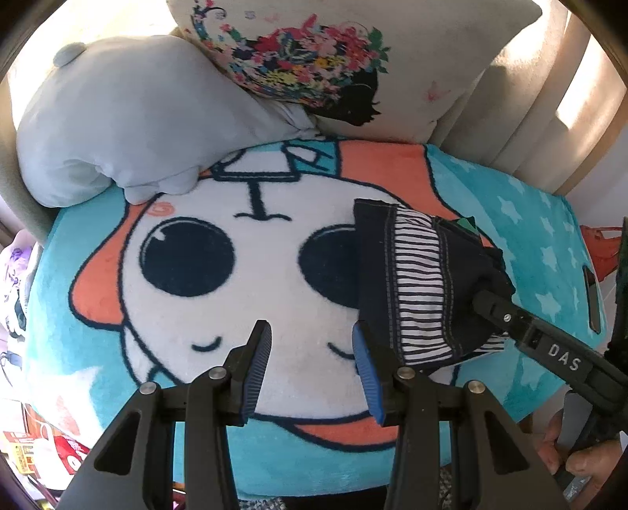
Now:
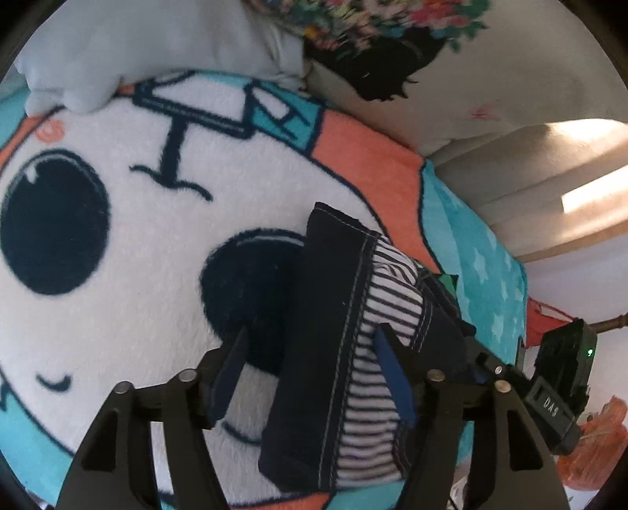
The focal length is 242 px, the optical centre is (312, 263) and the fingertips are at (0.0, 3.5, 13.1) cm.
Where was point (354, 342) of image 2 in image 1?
[395, 275]
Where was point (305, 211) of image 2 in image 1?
[349, 210]
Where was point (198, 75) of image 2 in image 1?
[248, 151]
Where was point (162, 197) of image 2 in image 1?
[261, 226]
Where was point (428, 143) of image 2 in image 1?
[419, 133]
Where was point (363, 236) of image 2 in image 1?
[387, 208]
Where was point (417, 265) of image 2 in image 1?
[432, 216]
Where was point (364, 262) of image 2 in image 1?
[388, 222]
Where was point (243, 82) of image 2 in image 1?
[279, 145]
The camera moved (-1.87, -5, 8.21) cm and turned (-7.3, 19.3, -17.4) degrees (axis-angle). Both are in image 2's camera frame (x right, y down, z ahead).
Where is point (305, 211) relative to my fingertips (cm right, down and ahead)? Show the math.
In image 1: (349, 210)
Lens distortion: small
Corrected for the turn = (349, 210) rotated by (7.3, -19.3, 17.4) degrees = (287, 179)
Shift in y = 179 − 211 = -32 px
Pixels from centre = 179 − 263 = -84 px
Depth = (focal length × move down − pixels from centre × move ahead) ÷ shift = (242 × (-5) − (-84) × 8.21) ÷ (-32) = (-1210 − (-689.64)) ÷ (-32) = -520.36 ÷ (-32) = 16.3 cm
Right of the camera = (x − centre x) × depth ÷ focal length = (305 − 312) × 16.3 ÷ 242 = -0.5 cm
Down from the camera = (y − centre y) × depth ÷ focal length = (211 − 263) × 16.3 ÷ 242 = -3.5 cm
Offset = (right, down, depth) − fingertips = (-0.5, -3.5, 16.3) − (0.0, 3.5, 13.1) = (-0.5, -7.0, 3.2) cm
If I closed now, would that point be between the fingertips? no
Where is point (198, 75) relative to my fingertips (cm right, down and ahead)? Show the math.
In image 1: (248, 151)
Lens distortion: too large to triangulate
Depth by eye ≈ 13.3 cm
Right of the camera ≈ -9.1 cm
Down from the camera ≈ -15.0 cm
Offset = (right, down, depth) − fingertips = (-9.1, -15.0, 13.3) − (0.0, 3.5, 13.1) = (-9.1, -18.5, 0.2) cm
If I closed now, would that point be between the fingertips? no
